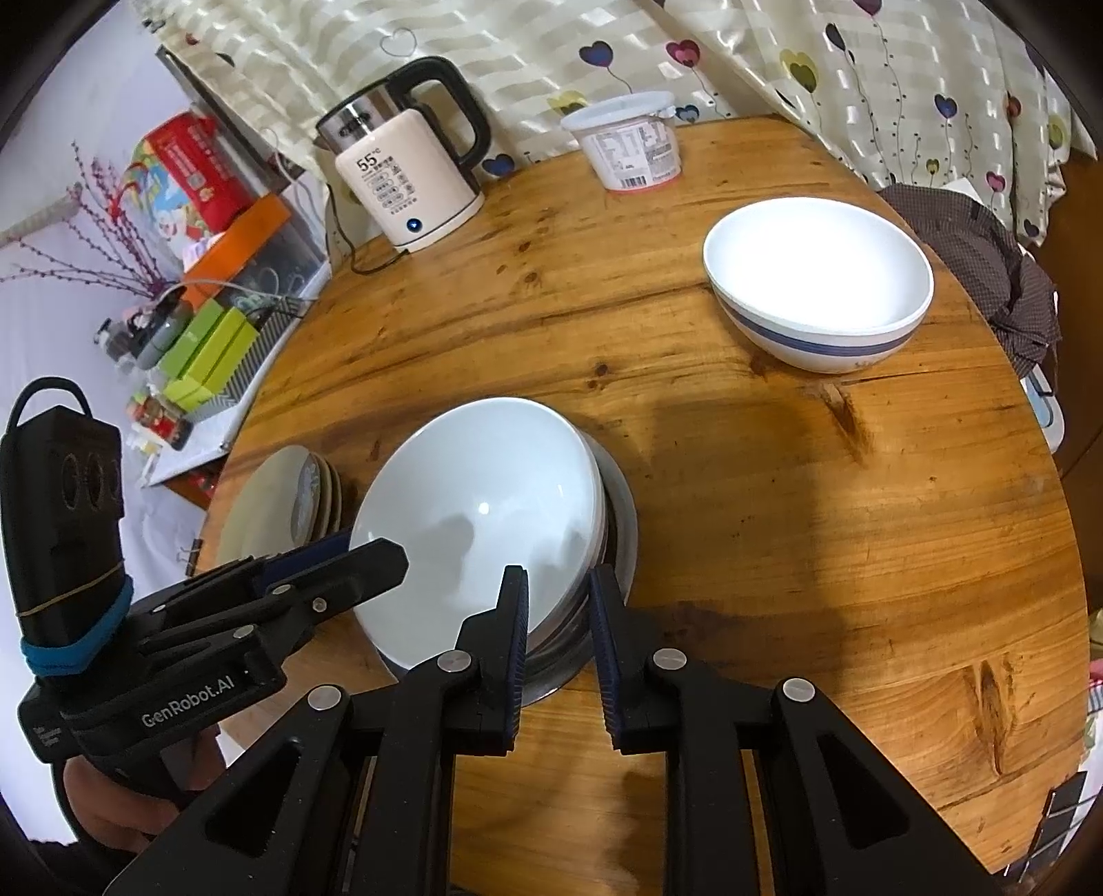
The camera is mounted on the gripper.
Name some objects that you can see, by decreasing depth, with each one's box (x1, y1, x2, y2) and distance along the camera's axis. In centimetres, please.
- orange box: [181, 194, 291, 310], 55.1 cm
- green box: [203, 323, 259, 397], 53.9 cm
- green box: [181, 308, 256, 384], 52.3 cm
- white electric kettle: [317, 57, 491, 252], 37.3 cm
- white plastic tub: [562, 91, 681, 192], 29.7 cm
- stacked beige plate: [216, 445, 343, 564], 27.7 cm

